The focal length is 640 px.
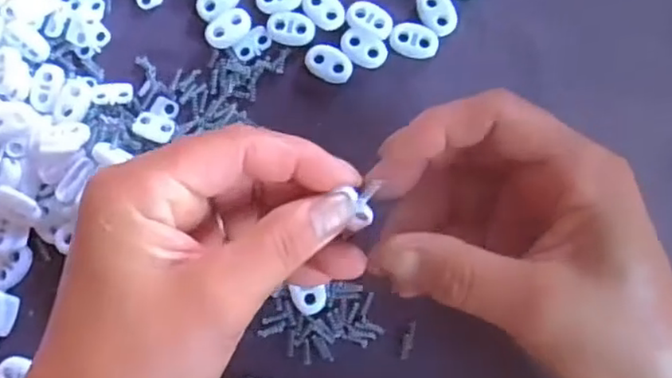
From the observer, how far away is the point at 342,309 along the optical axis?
29.4 cm

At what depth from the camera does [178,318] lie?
0.627ft

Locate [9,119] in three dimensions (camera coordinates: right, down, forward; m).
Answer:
(-0.150, -0.032, 0.290)

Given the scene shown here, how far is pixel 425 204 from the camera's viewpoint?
257mm

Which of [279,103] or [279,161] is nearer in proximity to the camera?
[279,161]

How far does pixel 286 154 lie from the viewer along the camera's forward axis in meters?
0.22

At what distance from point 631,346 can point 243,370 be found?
6.35 inches

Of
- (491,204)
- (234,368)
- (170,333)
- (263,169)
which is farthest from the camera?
(234,368)

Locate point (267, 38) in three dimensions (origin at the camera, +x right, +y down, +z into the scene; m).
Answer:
(-0.032, -0.072, 0.298)

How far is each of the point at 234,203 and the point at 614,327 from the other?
0.438ft

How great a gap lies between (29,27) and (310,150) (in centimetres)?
17.2

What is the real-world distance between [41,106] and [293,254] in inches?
6.36

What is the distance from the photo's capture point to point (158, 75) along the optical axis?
0.988 ft

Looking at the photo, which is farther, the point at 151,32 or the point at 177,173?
the point at 151,32

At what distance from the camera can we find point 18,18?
0.30 meters

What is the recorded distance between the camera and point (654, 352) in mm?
212

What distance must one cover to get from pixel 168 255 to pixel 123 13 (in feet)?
0.52

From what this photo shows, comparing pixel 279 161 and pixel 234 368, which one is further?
pixel 234 368

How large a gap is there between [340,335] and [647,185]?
17.6 cm

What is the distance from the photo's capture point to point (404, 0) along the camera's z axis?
296mm

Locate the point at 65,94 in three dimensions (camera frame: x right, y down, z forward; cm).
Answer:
(-12.7, -4.5, 29.5)

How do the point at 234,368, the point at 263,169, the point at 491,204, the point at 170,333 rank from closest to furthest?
the point at 170,333 → the point at 263,169 → the point at 491,204 → the point at 234,368

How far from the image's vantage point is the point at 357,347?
0.962ft
